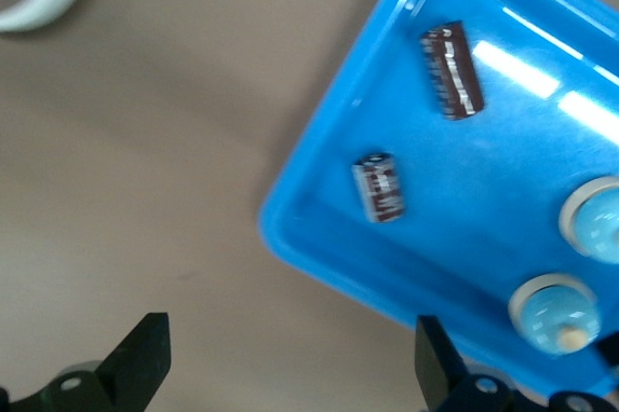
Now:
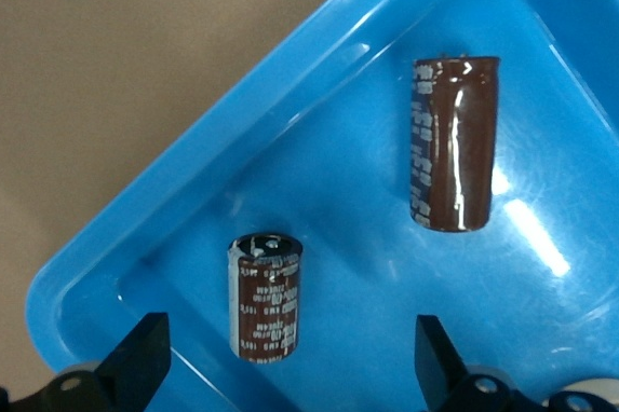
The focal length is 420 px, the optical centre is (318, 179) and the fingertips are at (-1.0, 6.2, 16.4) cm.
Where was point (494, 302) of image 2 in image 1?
[512, 153]
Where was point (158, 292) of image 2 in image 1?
[319, 208]
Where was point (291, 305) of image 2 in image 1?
[394, 185]
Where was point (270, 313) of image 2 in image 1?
[385, 192]
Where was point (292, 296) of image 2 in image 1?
[393, 180]
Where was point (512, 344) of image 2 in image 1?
[534, 175]
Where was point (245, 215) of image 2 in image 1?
[354, 150]
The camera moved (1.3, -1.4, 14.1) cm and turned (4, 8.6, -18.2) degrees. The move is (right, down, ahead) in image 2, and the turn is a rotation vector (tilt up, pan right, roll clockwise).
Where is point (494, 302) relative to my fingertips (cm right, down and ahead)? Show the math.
Match in image 1: (512, 153)
Lens distortion: small
Corrected for the turn = (512, 153) rotated by (-4, -8.6, 18.2) degrees = (435, 232)
Disparity in y = 232 − 302 = -70 px
Pixels from centre = 232 − 179 = 53 px
Depth = (focal length × move down − pixels from centre × move ahead) ÷ disparity = (420 × (-1.4) − 53 × 14.1) ÷ (-70) = (-588 − 747.3) ÷ (-70) = -1335.3 ÷ (-70) = 19.1 cm
Right of the camera = (x − centre x) × depth ÷ focal length = (494 − 318) × 19.1 ÷ 420 = 8.0 cm
Down from the camera = (y − centre y) × depth ÷ focal length = (302 − 179) × 19.1 ÷ 420 = 5.6 cm
Offset = (right, down, depth) − fingertips = (8.0, 5.6, 19.1) − (-1.0, 6.2, 16.4) = (9.0, -0.6, 2.7) cm
If I closed now, would that point be between the fingertips? no
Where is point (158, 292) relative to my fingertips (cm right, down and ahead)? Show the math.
Match in image 1: (319, 208)
Lens distortion: small
Corrected for the turn = (319, 208) rotated by (-4, -8.6, 18.2) degrees = (242, 227)
Disparity in x = 242 − 158 = 84 px
Pixels from centre = 242 − 318 = -76 px
Depth = (focal length × move right − pixels from centre × move ahead) ÷ disparity = (420 × 1.3 − (-76) × 14.1) ÷ 84 = (546 − (-1071.6)) ÷ 84 = 1617.6 ÷ 84 = 19.3 cm
Right of the camera = (x − centre x) × depth ÷ focal length = (158 − 318) × 19.3 ÷ 420 = -7.4 cm
Down from the camera = (y − centre y) × depth ÷ focal length = (292 − 179) × 19.3 ÷ 420 = 5.2 cm
Offset = (right, down, depth) − fingertips = (-7.4, 5.2, 19.3) − (-1.0, 6.2, 16.4) = (-6.4, -1.0, 2.9) cm
If I closed now, would that point be between the fingertips? no
